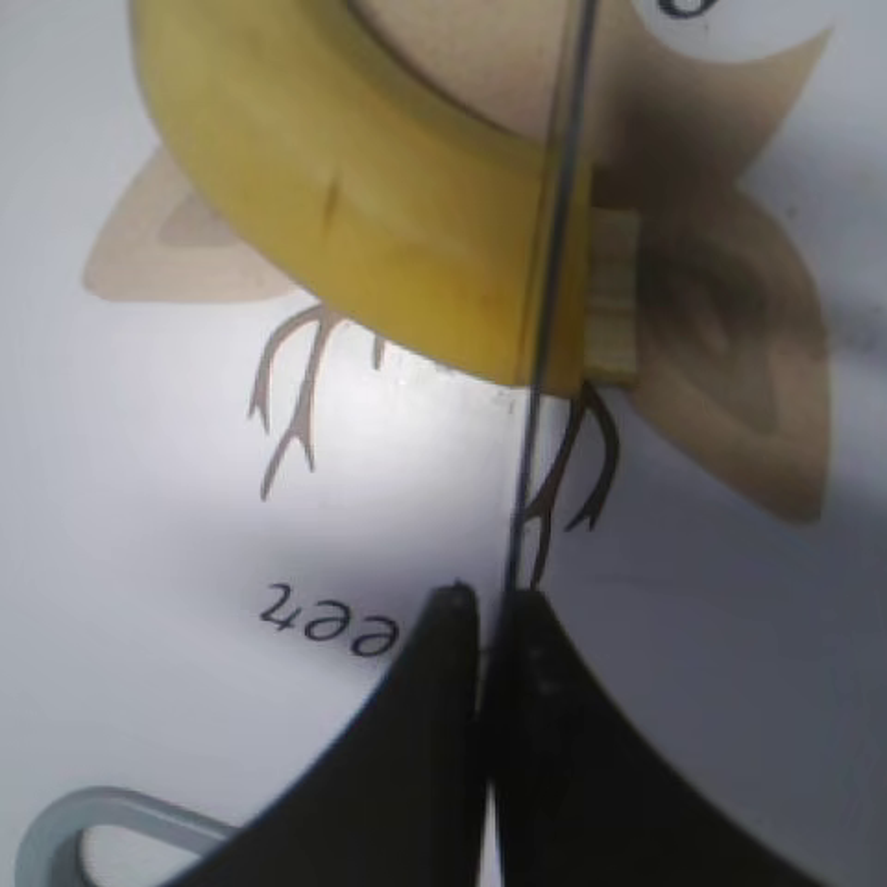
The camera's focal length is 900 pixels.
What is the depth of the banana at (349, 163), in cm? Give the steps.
Actual size ≈ 3.4 cm
Edges: (276, 265), (411, 78)
Size in the image = √((411 − 276)² + (265 − 78)²) = 231 px
Depth = focal length × actual size / size in the image = 900 × 3.4 / 231 = 13.2 cm
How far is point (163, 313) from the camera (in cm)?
15.9
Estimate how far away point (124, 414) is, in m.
0.162
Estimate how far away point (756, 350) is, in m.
0.155
